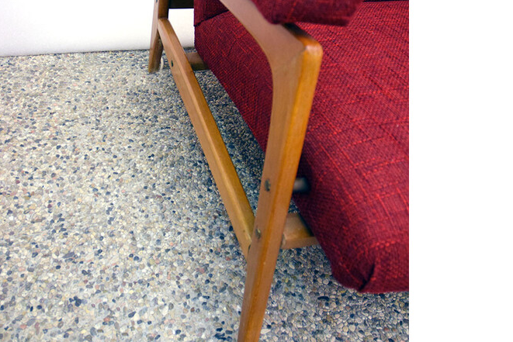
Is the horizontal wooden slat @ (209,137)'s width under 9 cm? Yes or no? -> Yes.
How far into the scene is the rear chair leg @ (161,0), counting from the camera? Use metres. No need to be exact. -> About 1.53 m.
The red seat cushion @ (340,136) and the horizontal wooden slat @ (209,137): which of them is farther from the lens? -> The horizontal wooden slat.
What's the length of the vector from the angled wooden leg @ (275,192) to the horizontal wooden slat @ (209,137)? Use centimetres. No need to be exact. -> About 34 cm.
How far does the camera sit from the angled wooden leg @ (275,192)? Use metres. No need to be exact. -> About 0.79 m.
